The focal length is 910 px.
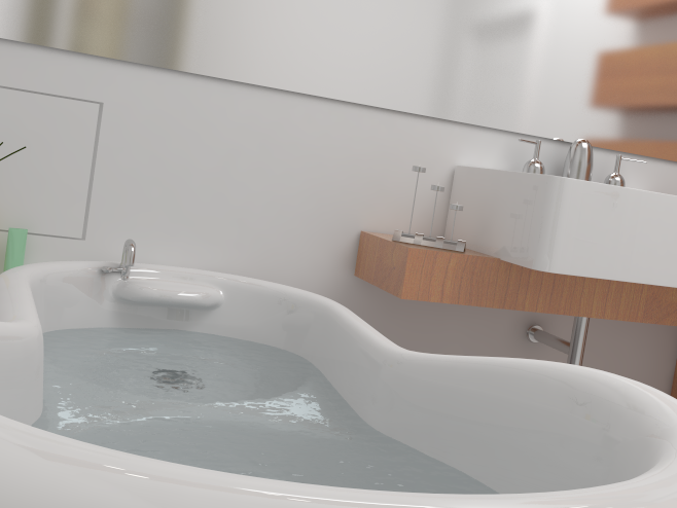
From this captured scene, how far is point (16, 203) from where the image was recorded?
2204 millimetres

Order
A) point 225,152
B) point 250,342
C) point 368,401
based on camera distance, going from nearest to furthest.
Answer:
point 368,401
point 250,342
point 225,152

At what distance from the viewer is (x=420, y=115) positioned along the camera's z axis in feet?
8.10

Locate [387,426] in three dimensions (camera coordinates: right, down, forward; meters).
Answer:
(0.08, 0.29, 1.54)

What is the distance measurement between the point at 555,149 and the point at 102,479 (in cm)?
219

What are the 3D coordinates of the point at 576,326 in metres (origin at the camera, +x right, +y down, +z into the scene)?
(0.64, 0.20, 2.42)

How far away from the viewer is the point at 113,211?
2.27 metres

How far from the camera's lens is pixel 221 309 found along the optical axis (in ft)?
7.29

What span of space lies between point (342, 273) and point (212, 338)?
0.45 metres

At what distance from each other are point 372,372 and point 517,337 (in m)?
1.12

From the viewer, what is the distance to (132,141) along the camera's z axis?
2259 mm

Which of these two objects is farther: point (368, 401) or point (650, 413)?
point (368, 401)

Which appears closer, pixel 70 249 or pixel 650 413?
pixel 650 413

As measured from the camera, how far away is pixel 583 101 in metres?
2.60

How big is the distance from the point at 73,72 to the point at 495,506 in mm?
1833

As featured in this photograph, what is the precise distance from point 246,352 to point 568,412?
3.22ft

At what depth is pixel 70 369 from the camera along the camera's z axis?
169 cm

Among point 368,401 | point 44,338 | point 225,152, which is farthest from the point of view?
point 225,152

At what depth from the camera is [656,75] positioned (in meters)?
2.66

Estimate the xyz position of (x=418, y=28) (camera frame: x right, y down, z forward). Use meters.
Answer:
(0.21, -0.61, 2.42)

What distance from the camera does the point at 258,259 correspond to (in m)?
2.39

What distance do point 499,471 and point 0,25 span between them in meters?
1.54
